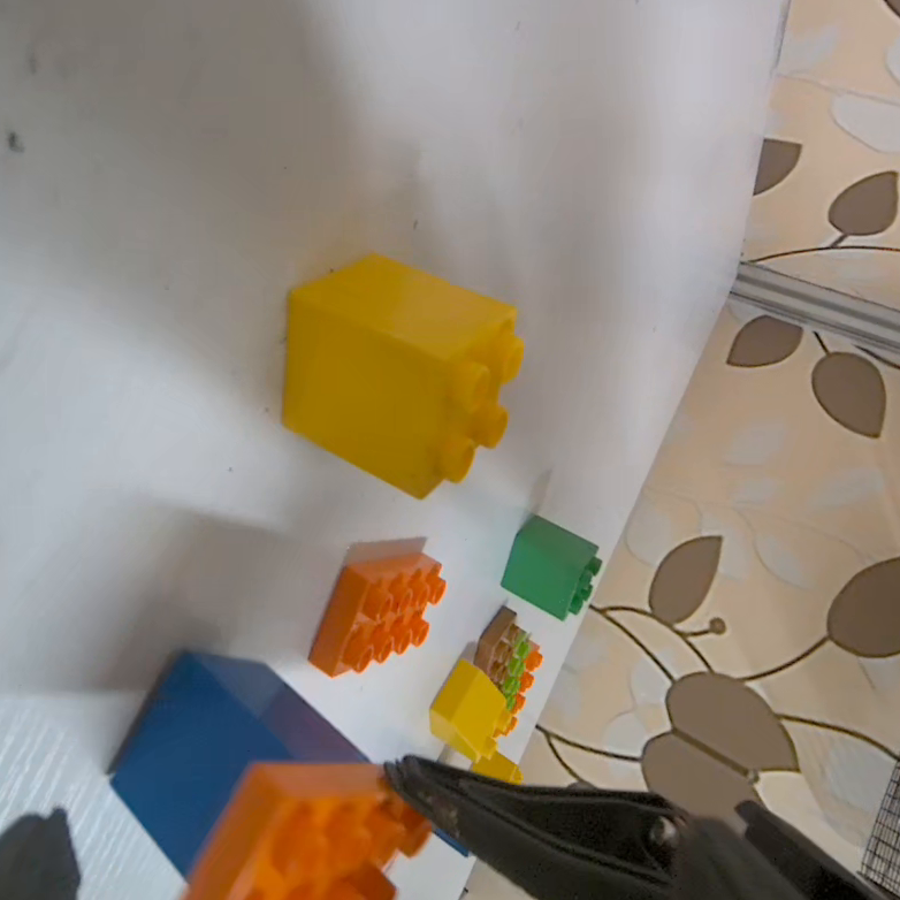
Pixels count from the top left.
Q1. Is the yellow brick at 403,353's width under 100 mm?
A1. Yes.

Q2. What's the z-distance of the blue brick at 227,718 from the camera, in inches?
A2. Looks like 6.5 in.

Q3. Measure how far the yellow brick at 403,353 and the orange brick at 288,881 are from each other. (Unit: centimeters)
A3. My estimate is 9.8 cm.

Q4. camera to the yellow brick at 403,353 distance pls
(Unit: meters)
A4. It's roughly 0.146 m from the lens.

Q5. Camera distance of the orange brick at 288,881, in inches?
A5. About 5.8 in from the camera.

